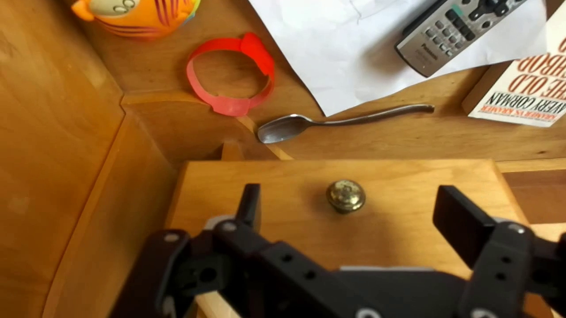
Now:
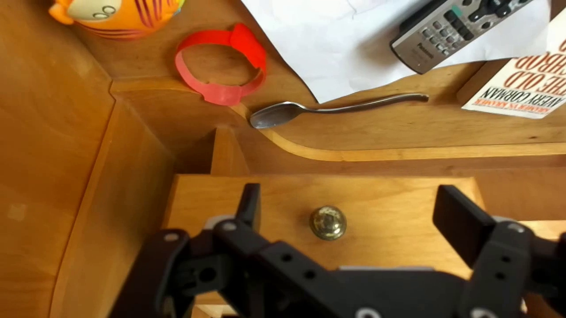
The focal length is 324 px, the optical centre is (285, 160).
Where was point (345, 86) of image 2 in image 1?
[351, 97]
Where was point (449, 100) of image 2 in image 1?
[455, 111]
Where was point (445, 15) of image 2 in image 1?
[446, 14]
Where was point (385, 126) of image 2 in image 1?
[392, 142]
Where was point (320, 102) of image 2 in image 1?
[327, 115]
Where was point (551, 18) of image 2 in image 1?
[547, 17]
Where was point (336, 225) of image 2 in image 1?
[355, 197]
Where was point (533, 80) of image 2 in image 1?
[536, 83]
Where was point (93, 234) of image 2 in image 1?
[93, 241]
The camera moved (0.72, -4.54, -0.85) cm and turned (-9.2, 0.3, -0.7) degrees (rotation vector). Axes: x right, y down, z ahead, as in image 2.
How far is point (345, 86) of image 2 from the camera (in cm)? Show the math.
Same point in image 1: (351, 97)
Lens distortion: small
Corrected for the turn = (351, 97) rotated by (9.2, -0.3, 0.7) degrees = (353, 42)
Parallax in y = 42 - 86 = -44 px
Pixels from centre = 42 - 160 = -118 px
Depth = (focal length * move down - pixels from centre * move ahead) / parallax = (324 * (-4.54) - (-118) * (-0.85)) / (-44) = (-1470.96 - 100.3) / (-44) = -1571.26 / (-44) = 35.7 cm
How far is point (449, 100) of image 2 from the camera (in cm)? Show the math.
Same point in image 1: (455, 111)
Lens distortion: small
Corrected for the turn = (455, 111) rotated by (9.2, -0.3, 0.7) degrees = (460, 58)
Parallax in y = 58 - 100 = -42 px
Pixels from centre = 58 - 160 = -102 px
Depth = (focal length * move down - pixels from centre * move ahead) / parallax = (324 * (-4.54) - (-102) * (-0.85)) / (-42) = (-1470.96 - 86.7) / (-42) = -1557.66 / (-42) = 37.1 cm
